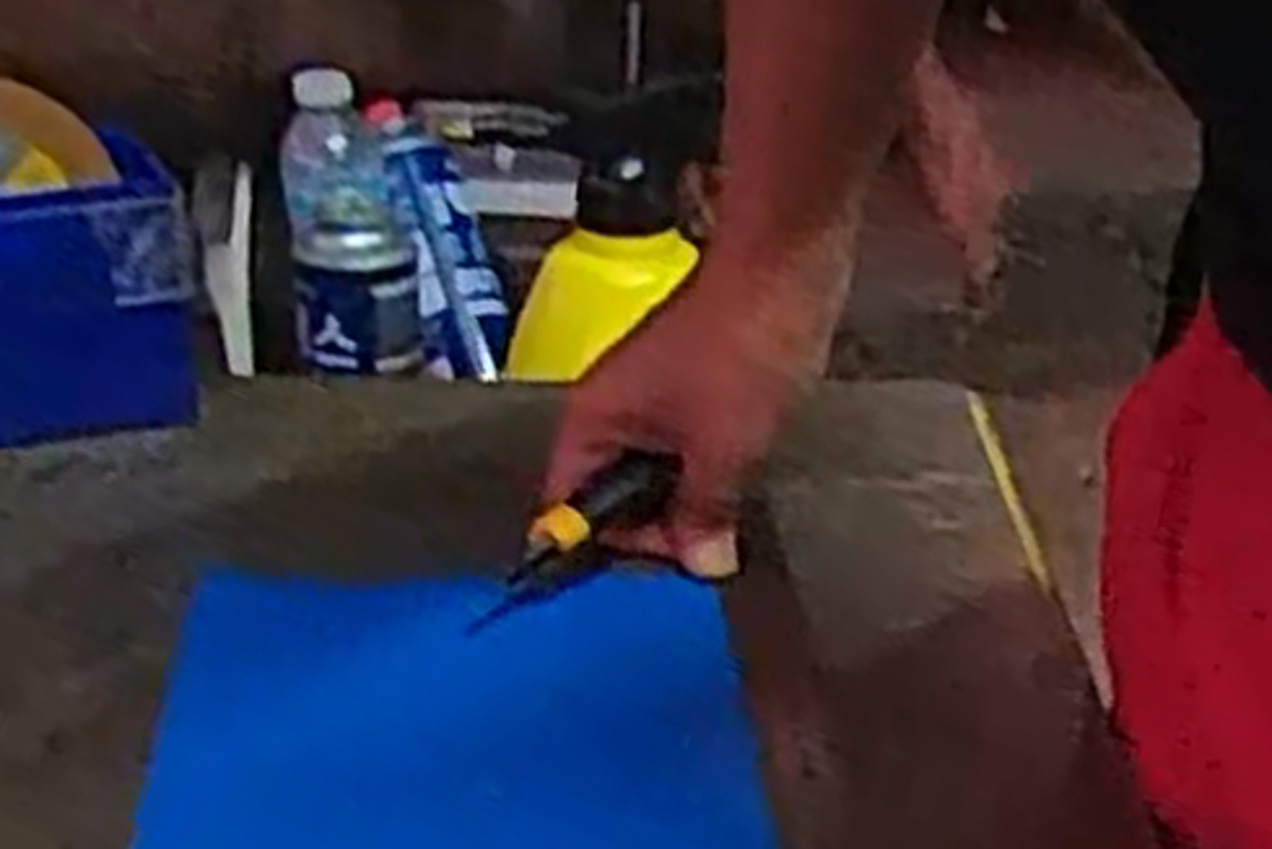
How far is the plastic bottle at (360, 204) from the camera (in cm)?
115.5
